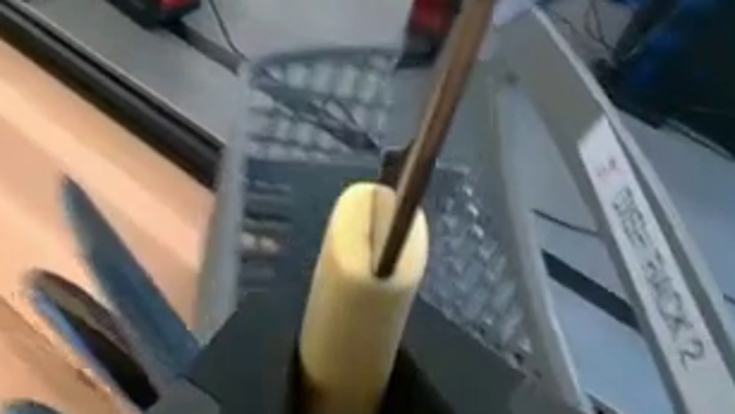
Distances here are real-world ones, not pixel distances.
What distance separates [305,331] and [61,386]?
28.6 centimetres

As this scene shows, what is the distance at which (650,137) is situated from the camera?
2255 millimetres

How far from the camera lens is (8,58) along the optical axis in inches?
19.39

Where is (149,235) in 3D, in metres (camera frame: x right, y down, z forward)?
(-0.120, 0.016, 0.416)

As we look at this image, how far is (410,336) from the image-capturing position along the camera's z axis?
0.088 m

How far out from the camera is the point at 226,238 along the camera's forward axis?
0.887 feet

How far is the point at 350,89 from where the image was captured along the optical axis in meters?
0.326

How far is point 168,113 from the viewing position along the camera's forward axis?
475 millimetres

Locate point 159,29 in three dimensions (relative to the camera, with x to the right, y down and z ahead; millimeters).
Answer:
(-520, -442, 1879)

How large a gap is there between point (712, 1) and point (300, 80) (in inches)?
83.47

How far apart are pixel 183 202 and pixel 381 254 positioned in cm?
38.1

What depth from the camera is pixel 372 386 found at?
0.085 meters

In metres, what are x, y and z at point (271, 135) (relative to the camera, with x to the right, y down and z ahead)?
(-0.038, -0.028, 0.304)

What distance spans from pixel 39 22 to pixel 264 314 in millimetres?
485

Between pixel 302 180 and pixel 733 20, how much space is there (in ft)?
7.094

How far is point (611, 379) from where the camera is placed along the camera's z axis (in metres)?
1.514

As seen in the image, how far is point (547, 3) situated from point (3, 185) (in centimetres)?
253.1

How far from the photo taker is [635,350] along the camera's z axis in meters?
1.596

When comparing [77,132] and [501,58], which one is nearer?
[501,58]
